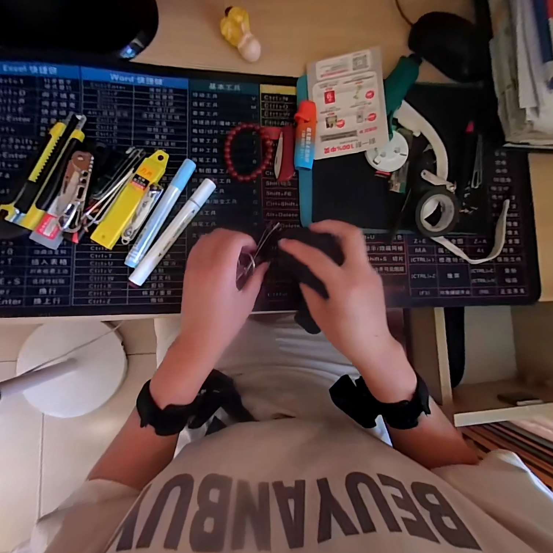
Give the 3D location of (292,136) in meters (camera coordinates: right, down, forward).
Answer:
(0.019, -0.174, 0.357)

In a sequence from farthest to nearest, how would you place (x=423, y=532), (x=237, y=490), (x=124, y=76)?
(x=124, y=76) > (x=237, y=490) > (x=423, y=532)

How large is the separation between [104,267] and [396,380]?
337 millimetres

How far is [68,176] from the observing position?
30.9cm

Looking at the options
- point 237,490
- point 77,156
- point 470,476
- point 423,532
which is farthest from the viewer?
point 77,156

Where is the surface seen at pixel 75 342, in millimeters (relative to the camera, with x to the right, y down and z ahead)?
(-646, 213, 922)

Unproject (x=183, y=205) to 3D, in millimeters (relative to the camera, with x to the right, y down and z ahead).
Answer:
(-106, -81, 328)

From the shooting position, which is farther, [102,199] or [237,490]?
[102,199]

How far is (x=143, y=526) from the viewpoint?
19.7 centimetres

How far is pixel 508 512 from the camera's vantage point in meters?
0.225

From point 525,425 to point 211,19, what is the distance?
0.912 m

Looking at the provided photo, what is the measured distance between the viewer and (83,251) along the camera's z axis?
31.8 centimetres

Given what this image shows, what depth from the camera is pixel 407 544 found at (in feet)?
0.604

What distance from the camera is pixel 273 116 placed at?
0.362 metres

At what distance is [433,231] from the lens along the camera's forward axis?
1.167 feet

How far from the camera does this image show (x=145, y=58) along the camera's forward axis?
0.352 metres

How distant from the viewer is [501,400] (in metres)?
0.436

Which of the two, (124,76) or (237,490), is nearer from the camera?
(237,490)

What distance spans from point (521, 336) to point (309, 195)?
1.593ft

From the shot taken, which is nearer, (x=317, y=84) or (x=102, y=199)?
(x=102, y=199)

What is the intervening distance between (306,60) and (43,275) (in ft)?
1.336

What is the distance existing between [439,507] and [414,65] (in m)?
0.486

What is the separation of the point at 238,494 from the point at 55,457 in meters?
1.046
